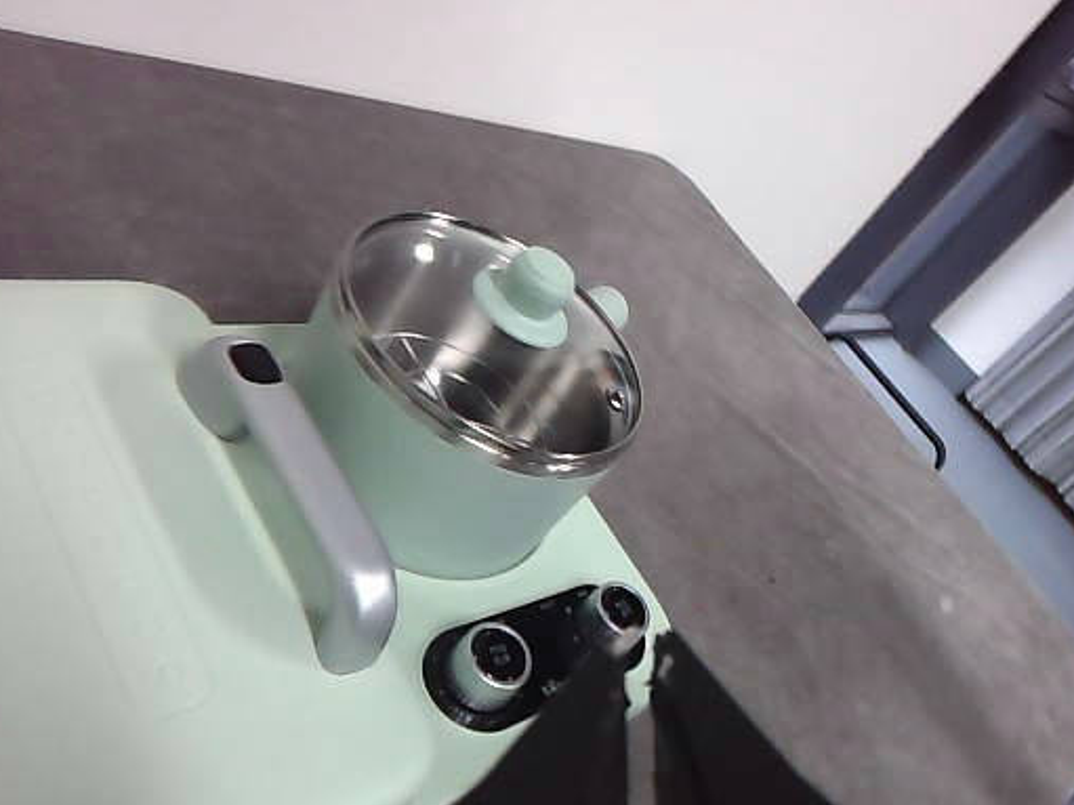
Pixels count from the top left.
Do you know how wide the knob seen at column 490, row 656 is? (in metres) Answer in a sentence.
For the knob seen at column 490, row 656, the width is 0.037 m.
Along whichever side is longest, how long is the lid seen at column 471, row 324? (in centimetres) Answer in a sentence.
The length of the lid seen at column 471, row 324 is about 15.2 cm.
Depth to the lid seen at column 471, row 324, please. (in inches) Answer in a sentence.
From the viewpoint of this photo, the lid seen at column 471, row 324 is 16.9 in away.
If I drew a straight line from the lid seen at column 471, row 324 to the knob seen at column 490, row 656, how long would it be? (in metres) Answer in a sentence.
distance from the lid seen at column 471, row 324 to the knob seen at column 490, row 656 is roughly 0.146 m
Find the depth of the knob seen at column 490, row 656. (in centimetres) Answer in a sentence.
Along the camera's viewing axis, the knob seen at column 490, row 656 is 40.4 cm out.
